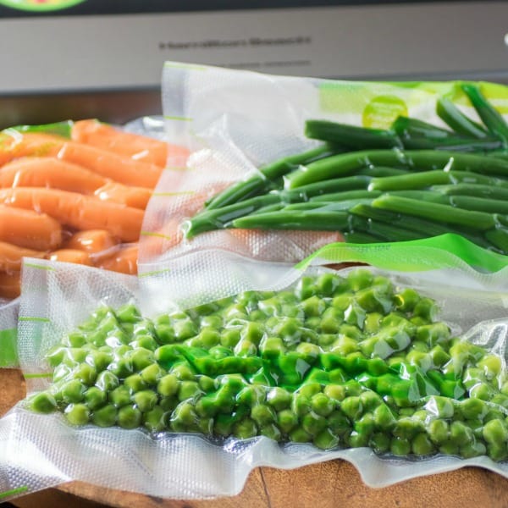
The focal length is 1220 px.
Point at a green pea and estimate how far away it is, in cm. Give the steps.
Position in the image: (407, 427)
Edges: (392, 431), (422, 426)
Size in pixels = sqrt((422 - 392)**2 + (431 - 426)**2) = 30 px
True size ~ 1.1 cm
Distance from the camera = focal length * true size / size in pixels = 1220 * 1.1 / 30 = 44.7 cm
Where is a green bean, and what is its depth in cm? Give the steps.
Position in the image: (266, 178)
Edges: (207, 208), (328, 146)
Size in pixels = sqrt((328 - 207)**2 + (208 - 146)**2) = 136 px
True size ~ 6.1 cm
Distance from the camera = focal length * true size / size in pixels = 1220 * 6.1 / 136 = 54.7 cm
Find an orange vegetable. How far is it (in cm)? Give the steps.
Position in the image: (124, 142)
Edges: (72, 128), (186, 157)
Size in pixels = sqrt((186 - 72)**2 + (157 - 128)**2) = 118 px
True size ~ 5.5 cm
Distance from the camera = focal length * true size / size in pixels = 1220 * 5.5 / 118 = 56.9 cm
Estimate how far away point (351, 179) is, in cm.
53.4
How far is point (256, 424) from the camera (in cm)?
44.4
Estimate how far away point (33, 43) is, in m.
0.625
